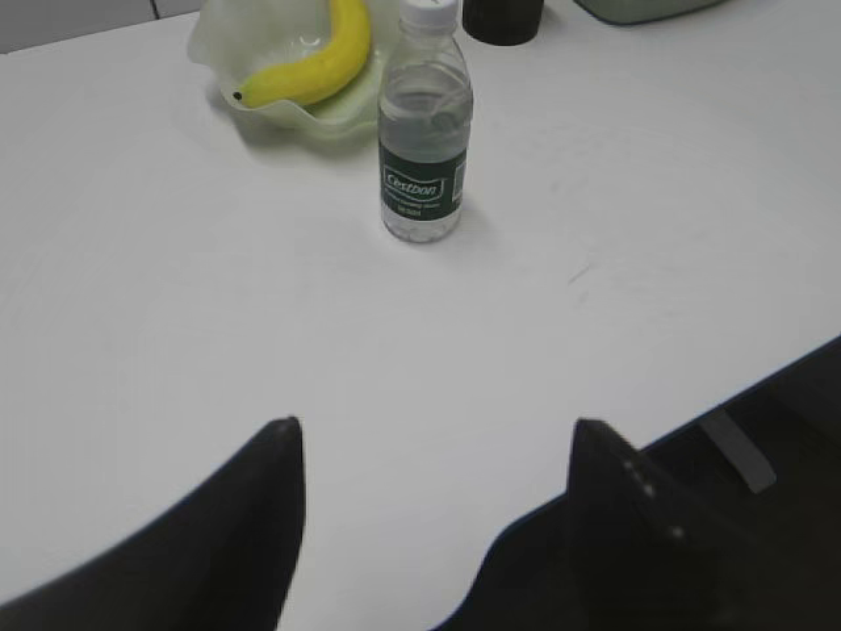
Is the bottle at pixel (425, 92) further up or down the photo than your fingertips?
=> up
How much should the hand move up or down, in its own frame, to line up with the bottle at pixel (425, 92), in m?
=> up 0.050 metres
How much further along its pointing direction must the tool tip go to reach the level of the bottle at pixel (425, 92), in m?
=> 0.299 metres
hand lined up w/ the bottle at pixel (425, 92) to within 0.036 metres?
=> no
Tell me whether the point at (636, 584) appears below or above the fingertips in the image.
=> below
